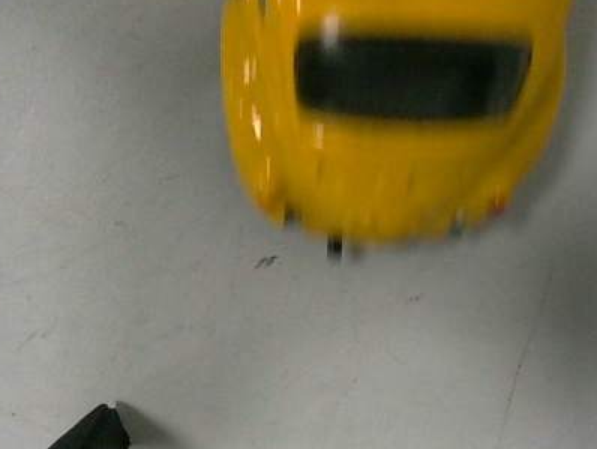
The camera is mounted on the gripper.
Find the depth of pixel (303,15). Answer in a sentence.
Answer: Pixel (303,15) appears at a camera distance of 7.0 cm.
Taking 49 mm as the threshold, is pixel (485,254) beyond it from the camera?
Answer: yes
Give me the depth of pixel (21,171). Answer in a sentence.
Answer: The distance between the lens and pixel (21,171) is 9.6 cm.
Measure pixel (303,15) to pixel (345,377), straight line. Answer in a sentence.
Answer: Taking depth into account, pixel (303,15) and pixel (345,377) are 6.5 cm apart.
